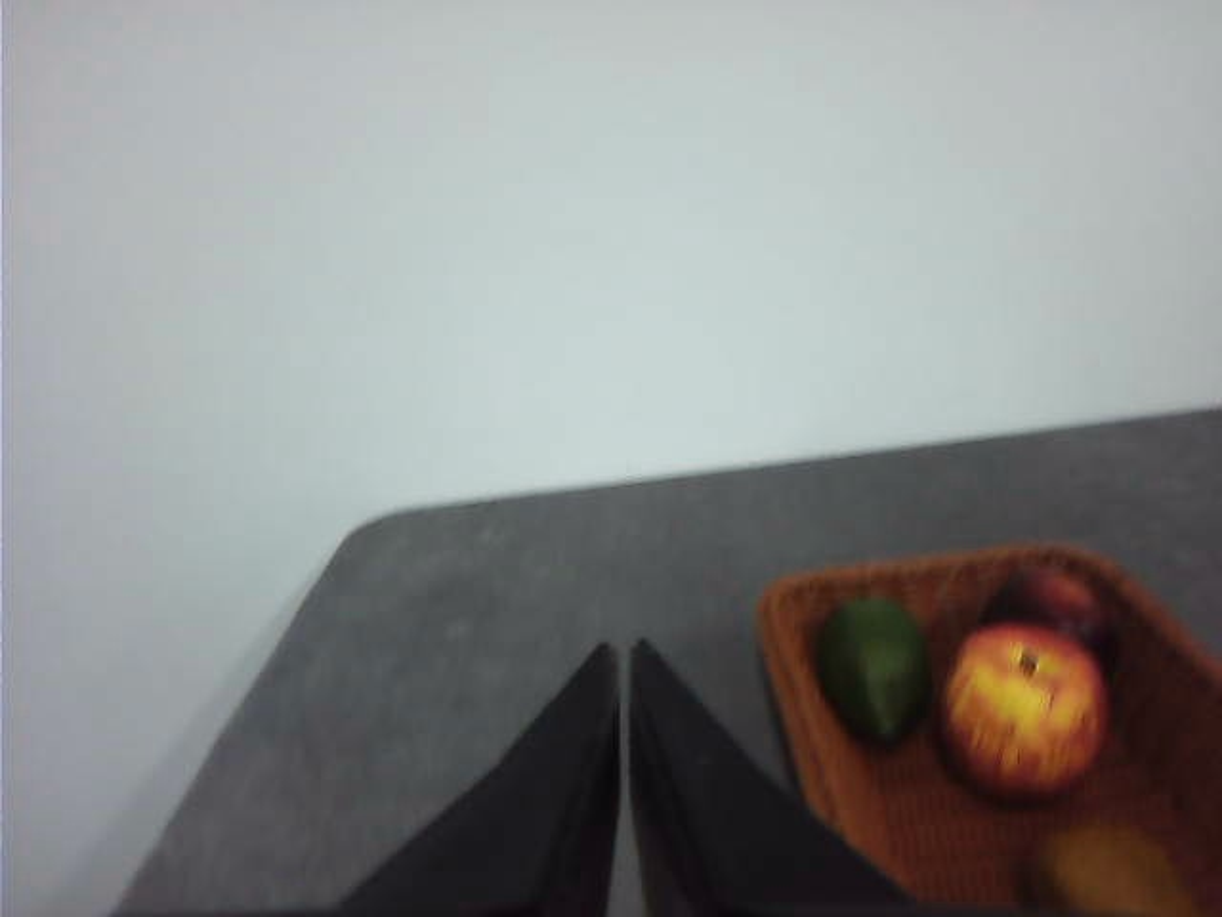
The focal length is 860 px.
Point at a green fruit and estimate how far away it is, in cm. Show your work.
Pixel: (877, 665)
Edge pixels: (865, 598), (880, 742)
Apparent size = sqrt((880 - 865)^2 + (742 - 598)^2) = 145 px
Actual size ≈ 7.3 cm
Depth = focal length * actual size / apparent size = 860 * 7.3 / 145 = 43.3 cm
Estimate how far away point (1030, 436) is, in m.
0.772
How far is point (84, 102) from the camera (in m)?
0.635
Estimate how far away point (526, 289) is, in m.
0.708
